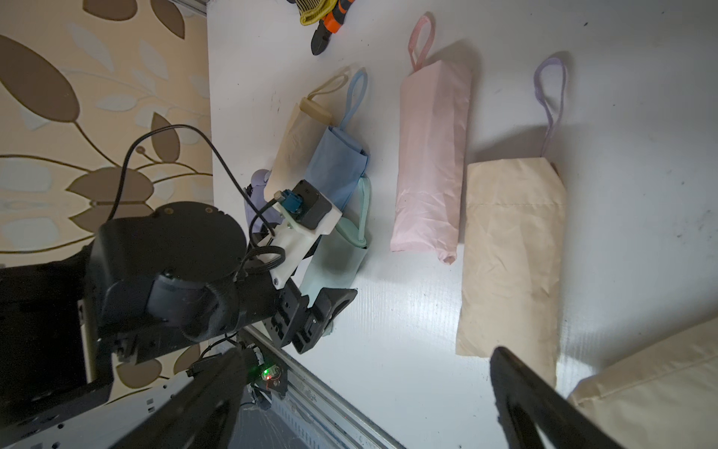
fingertip-to-beige sleeve lateral offset:
Right by 114 mm.
the beige sleeve depth (from camera):
196 mm.
